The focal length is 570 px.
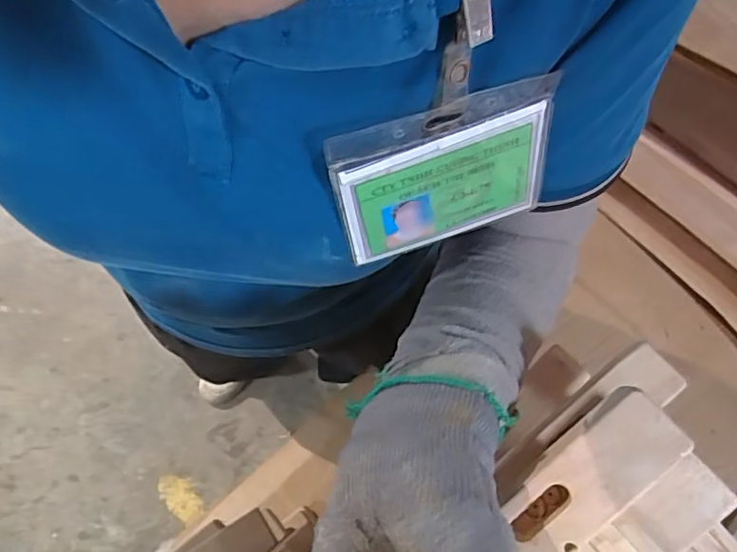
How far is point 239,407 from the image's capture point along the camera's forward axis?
1.30 m

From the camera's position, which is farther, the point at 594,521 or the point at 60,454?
the point at 60,454

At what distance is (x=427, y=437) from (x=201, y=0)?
0.608ft

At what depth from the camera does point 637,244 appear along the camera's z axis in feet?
2.14

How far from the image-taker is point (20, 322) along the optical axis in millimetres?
1371

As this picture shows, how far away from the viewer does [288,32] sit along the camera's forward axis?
0.21 metres

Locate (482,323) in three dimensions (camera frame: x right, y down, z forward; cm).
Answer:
(5.5, 2.3, 27.3)

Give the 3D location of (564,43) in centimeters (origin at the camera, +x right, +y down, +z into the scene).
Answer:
(7.5, -9.0, 21.7)

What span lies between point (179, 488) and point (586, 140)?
1240 millimetres

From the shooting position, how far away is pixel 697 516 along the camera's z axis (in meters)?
0.24

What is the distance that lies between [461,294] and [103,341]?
4.103 ft

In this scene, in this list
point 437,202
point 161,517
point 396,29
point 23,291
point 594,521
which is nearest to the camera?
point 396,29

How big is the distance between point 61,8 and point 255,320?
0.756 feet

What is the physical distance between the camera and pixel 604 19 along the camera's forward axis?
21.2 cm

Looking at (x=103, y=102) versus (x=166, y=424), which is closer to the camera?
(x=103, y=102)

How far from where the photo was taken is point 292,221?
0.27 m

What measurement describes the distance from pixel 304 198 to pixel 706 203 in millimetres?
442

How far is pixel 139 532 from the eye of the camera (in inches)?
48.63

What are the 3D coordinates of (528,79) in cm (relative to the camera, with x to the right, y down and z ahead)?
(6.5, -7.9, 22.8)

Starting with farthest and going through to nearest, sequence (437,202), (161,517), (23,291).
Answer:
(23,291)
(161,517)
(437,202)

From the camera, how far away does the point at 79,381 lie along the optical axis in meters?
1.31

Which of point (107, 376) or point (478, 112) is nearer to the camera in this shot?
point (478, 112)

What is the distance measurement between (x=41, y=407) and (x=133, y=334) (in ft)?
0.99
